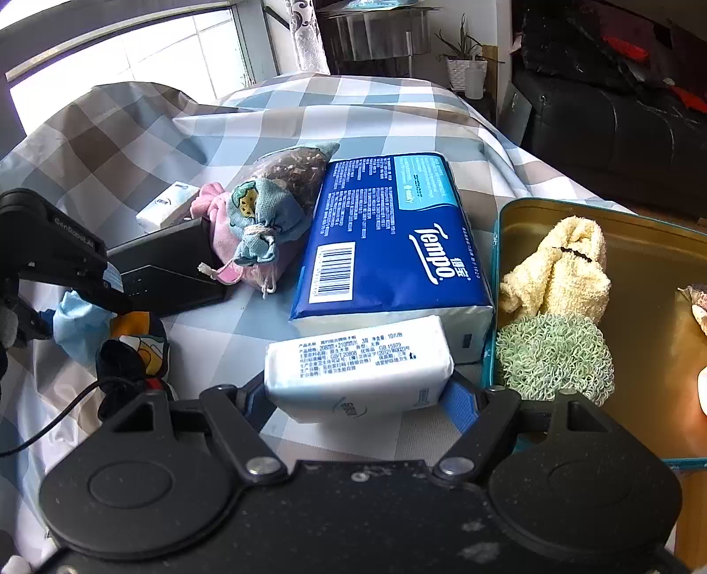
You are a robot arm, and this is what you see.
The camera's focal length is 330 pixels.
### What distance separates the green scrubby cloth at [552, 358] from the camera in cm? Use a full sentence.
The depth of the green scrubby cloth at [552, 358] is 12.7 centimeters.

### Farther one, the blue sachet bag at [274, 208] or the pink pouch at [221, 233]? Use a full sentence.
Comparing how far the blue sachet bag at [274, 208] and the pink pouch at [221, 233] are from the camera, the farther is the pink pouch.

### Tell me: the dark sofa at [610, 111] or the small white tissue pack at [357, 366], which is nearer the camera? Use a full sentence.
Between the dark sofa at [610, 111] and the small white tissue pack at [357, 366], the one more in the foreground is the small white tissue pack.

### i need the depth for the point at [403, 218]
Measure in cm. Use a full sentence.
The picture puts the point at [403, 218] at a depth of 18.4 centimeters.

### What's the camera depth reading for the yellow towel at [560, 264] in cm? Use a full sentence.
The camera depth at the yellow towel at [560, 264] is 16.6 centimeters.

### Please give distance of the blue sachet bag at [274, 208] from the yellow towel at [560, 264]. Measure in cm. Use a full sentence.
The real-world distance between the blue sachet bag at [274, 208] and the yellow towel at [560, 264] is approximately 17.5 centimeters.

